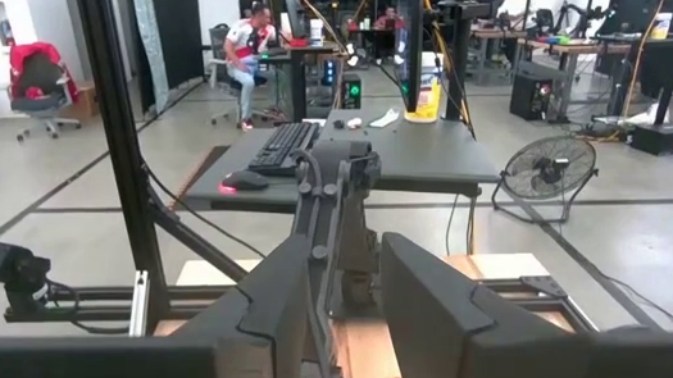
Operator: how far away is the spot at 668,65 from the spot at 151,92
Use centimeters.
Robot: I'd say 606.5 cm.
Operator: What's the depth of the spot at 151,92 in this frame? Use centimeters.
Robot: About 563.9 cm from the camera.
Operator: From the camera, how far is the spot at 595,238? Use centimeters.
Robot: It's 278.5 cm away.
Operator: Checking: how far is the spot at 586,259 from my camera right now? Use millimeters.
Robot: Maybe 2569 mm.
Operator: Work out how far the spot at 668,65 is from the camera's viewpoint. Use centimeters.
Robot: Its depth is about 433.6 cm.
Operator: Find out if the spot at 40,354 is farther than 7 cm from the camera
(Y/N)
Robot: N
